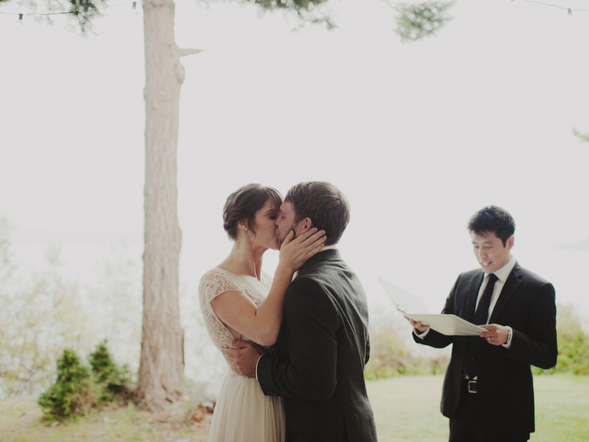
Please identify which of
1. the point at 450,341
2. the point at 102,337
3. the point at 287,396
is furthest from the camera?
the point at 102,337

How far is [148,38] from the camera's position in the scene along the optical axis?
418 centimetres

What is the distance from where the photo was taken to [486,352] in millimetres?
1992

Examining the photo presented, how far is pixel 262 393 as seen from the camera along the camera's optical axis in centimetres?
169

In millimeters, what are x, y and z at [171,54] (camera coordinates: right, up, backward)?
(-1222, 1651, -4230)

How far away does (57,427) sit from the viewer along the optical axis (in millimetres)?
3765

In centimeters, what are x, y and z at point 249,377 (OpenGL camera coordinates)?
(-18, -63, -171)

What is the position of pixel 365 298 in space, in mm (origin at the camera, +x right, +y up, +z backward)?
(290, -315, -1714)

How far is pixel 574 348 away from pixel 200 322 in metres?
4.15

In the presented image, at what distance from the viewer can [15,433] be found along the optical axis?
12.2ft

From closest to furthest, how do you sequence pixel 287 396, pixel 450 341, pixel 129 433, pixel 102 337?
pixel 287 396 < pixel 450 341 < pixel 129 433 < pixel 102 337

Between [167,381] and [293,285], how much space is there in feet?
11.0

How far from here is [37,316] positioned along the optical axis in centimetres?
432

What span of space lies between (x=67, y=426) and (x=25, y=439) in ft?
1.07

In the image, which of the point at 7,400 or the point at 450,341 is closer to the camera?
the point at 450,341

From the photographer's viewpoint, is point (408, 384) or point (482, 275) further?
point (408, 384)

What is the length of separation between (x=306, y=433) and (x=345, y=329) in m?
0.38

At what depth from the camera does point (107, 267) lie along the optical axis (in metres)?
4.69

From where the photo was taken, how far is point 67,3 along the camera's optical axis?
4.52 metres

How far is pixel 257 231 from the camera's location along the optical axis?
72.2 inches

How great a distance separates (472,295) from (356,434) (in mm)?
1061

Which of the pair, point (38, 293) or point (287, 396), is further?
point (38, 293)

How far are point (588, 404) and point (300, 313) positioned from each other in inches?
157
